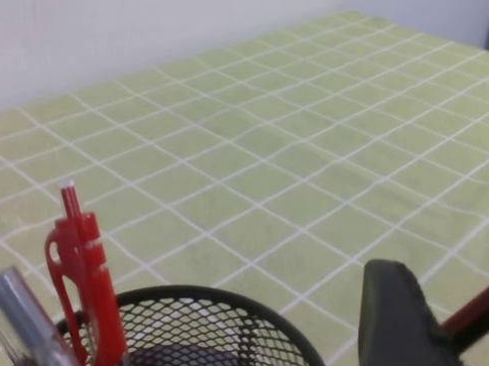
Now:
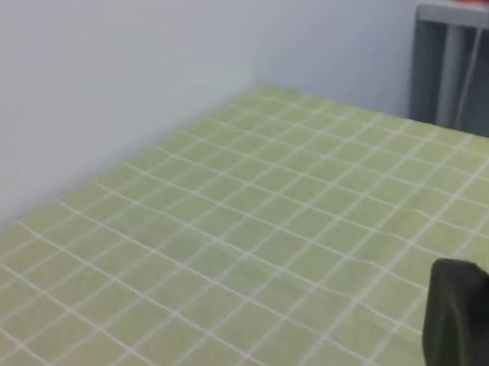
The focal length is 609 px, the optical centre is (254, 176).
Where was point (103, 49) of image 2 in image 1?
out of view
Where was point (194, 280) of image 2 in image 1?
[279, 175]
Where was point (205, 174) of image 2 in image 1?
[284, 79]
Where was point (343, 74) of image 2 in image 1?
[420, 25]
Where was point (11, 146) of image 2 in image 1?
[74, 1]
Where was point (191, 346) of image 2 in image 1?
[281, 239]
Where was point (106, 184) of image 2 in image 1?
[170, 73]
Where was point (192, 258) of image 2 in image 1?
[275, 154]
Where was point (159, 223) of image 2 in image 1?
[234, 116]
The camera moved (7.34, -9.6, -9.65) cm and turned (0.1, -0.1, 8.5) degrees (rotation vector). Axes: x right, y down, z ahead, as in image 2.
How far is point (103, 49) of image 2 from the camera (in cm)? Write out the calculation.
In image 1: out of view, so can't triangulate
Depth ≈ 68.1 cm
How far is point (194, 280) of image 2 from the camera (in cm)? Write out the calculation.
In image 1: (279, 175)
Lens distortion: small
Without the rotation = (279, 175) rotated by (-0.1, 0.1, -8.5) degrees = (280, 172)
Disparity in y = 172 - 280 = -108 px
Pixels from centre = 172 - 176 = -4 px
Depth = (focal length × move down - pixels from centre × move ahead) / disparity = (609 × (-9.6) - (-4) × (-9.65)) / (-108) = (-5846.4 - 38.6) / (-108) = -5885 / (-108) = 54.5 cm
